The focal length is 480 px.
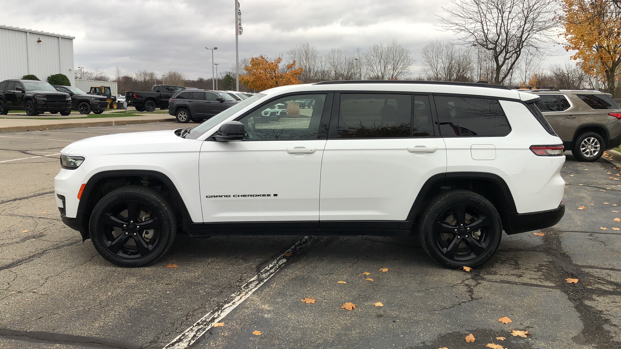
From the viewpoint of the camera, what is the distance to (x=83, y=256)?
4.98m

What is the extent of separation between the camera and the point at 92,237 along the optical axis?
4.57 metres

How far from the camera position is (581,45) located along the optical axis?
22828mm

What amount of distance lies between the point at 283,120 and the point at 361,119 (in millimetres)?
751

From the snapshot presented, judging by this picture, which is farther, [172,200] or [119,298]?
[172,200]

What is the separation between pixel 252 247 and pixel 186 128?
5.17 ft

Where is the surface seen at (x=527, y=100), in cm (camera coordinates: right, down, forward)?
(214, -73, 473)

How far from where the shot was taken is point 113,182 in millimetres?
4703

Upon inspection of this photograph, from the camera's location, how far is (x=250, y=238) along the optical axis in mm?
5785

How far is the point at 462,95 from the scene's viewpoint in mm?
4715

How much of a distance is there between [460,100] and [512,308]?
2014 mm

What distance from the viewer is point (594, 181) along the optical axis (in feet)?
31.8

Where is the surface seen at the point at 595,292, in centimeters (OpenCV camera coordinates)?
(251, 104, 422)

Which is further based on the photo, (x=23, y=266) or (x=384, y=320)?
(x=23, y=266)

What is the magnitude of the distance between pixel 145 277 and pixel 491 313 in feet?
9.97

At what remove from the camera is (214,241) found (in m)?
5.60

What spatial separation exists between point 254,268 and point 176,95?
872 inches

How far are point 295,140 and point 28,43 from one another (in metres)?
49.1

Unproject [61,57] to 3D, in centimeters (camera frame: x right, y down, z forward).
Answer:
(-2496, -1171, 4812)

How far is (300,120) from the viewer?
463 centimetres
